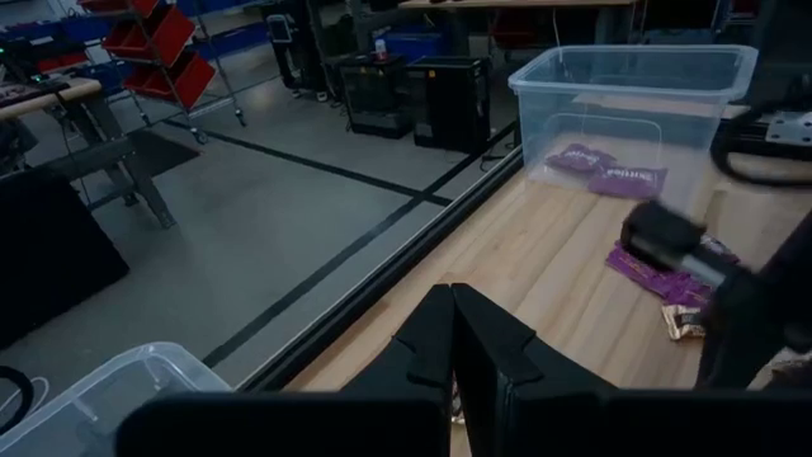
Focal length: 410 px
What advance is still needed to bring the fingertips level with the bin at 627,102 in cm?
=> Something like 38.3 centimeters.
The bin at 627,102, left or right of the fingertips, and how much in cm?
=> Estimate: 23.3 centimeters right.
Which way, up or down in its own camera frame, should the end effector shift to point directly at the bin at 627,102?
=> Move the hand up.
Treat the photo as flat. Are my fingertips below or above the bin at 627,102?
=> The fingertips appear below the bin at 627,102 in the photo.
